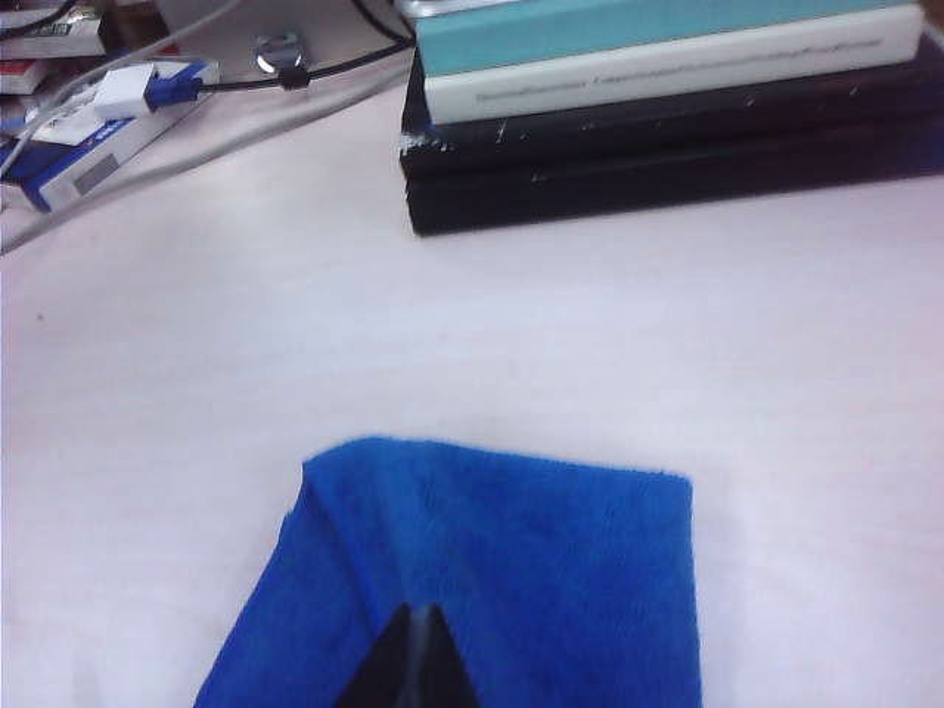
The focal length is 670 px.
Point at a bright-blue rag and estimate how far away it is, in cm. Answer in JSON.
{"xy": [555, 564], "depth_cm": 21.1}
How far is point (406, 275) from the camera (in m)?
0.369
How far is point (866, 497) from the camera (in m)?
0.239
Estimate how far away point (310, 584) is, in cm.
23.7
